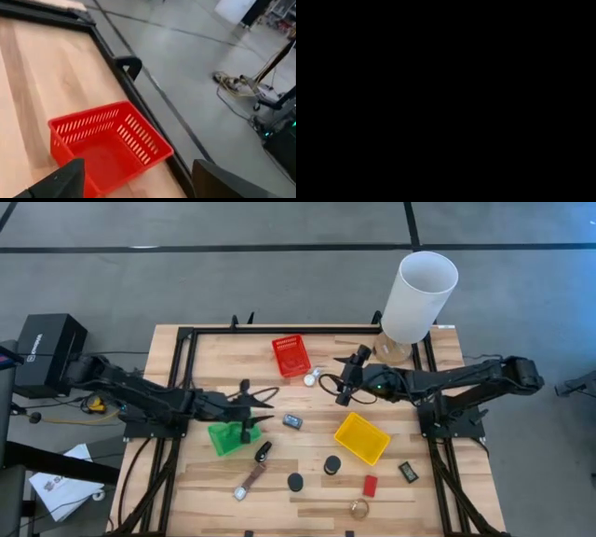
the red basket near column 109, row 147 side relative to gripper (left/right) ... Left.
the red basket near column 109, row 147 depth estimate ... 40.0 centimetres.
